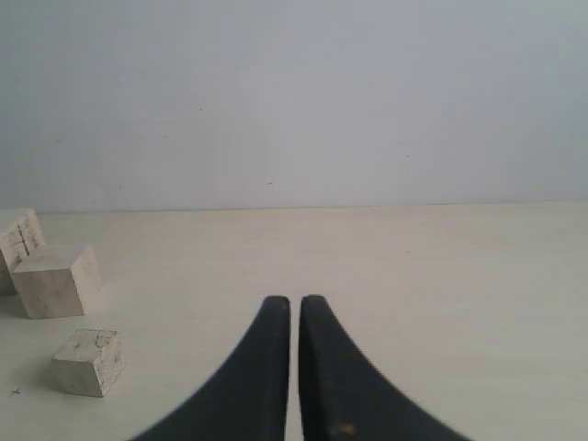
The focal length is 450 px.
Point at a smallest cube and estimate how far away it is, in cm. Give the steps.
Position in the image: (88, 363)
Edges: (52, 360), (121, 365)
Apparent size = sqrt((121 - 52)**2 + (365 - 360)**2) = 69 px
Physical size ~ 5.7 cm
Distance = focal length * physical size / apparent size = 450 * 5.7 / 69 = 37.2 cm
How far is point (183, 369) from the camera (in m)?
0.409
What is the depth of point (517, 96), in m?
0.604
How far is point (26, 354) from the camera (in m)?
0.437
